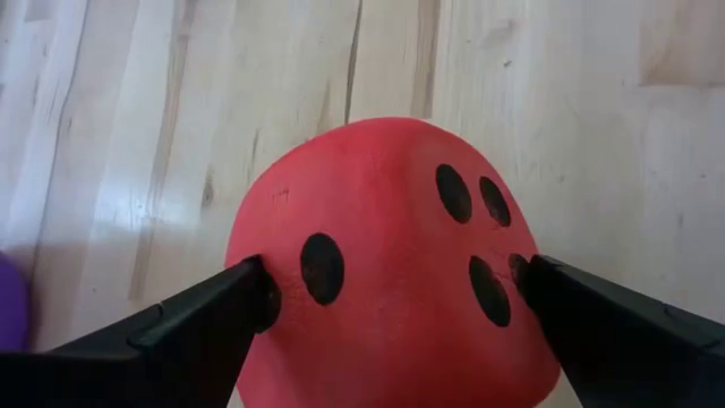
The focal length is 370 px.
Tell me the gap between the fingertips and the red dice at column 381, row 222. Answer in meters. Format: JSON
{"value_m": 0.027}
